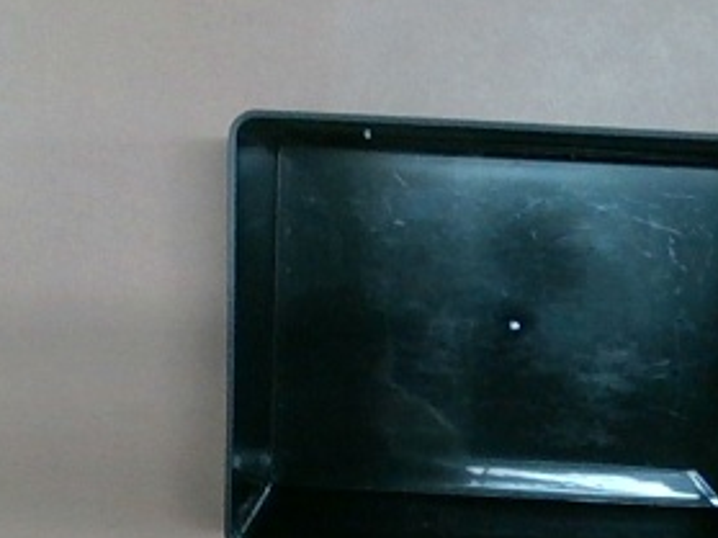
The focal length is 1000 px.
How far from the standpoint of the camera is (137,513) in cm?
65.7

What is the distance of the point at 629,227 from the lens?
1.996ft

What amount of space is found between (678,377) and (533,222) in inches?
5.24

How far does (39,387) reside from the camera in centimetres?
65.4

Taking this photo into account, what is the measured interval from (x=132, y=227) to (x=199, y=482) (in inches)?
6.69

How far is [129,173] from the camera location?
636mm

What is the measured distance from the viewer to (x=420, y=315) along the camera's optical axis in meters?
0.62

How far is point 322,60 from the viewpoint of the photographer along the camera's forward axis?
0.62 metres

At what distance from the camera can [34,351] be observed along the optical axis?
2.139ft

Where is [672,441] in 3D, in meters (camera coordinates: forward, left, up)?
(0.617, -0.200, -0.110)

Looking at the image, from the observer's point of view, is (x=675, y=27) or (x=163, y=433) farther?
(x=163, y=433)

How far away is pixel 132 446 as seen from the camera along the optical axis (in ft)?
2.14

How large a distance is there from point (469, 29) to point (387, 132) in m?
0.09

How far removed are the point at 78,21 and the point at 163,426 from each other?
254 mm

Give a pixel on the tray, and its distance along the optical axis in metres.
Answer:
[518, 346], 0.621 metres

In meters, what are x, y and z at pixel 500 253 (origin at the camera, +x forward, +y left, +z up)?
(0.617, -0.088, 0.009)

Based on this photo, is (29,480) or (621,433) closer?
(621,433)
